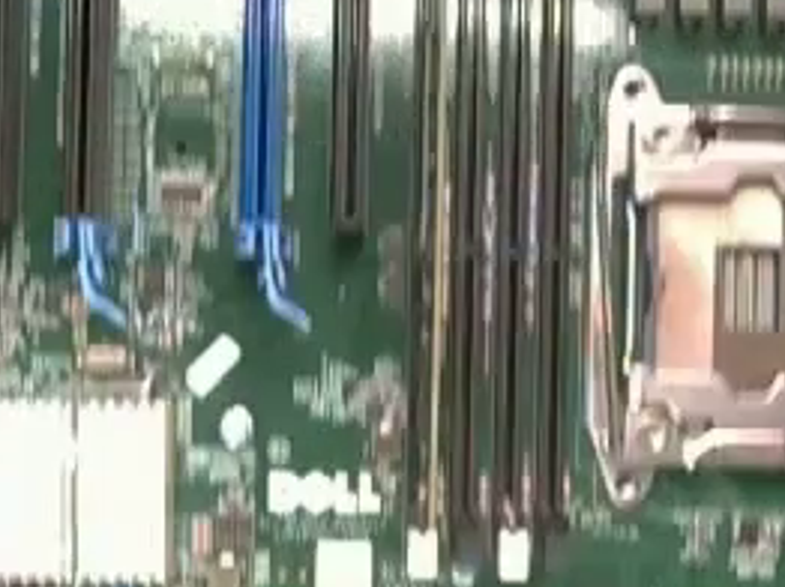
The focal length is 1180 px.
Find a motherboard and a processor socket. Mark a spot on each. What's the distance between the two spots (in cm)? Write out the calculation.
Motherboard: pixel (531, 151), depth ≈ 28.1 cm
Processor socket: pixel (750, 229), depth ≈ 28.2 cm
Difference in the image plane ≈ 5.6 cm
Depth difference = 28.2 - 28.1 = 0.1 cm
Straight-line distance = √(difference in the image plane² + depth difference²) = √(5.6² + 0.1²) = 5.6 cm
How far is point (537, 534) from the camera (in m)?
0.272
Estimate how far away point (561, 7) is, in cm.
28.0
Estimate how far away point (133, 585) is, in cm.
27.5
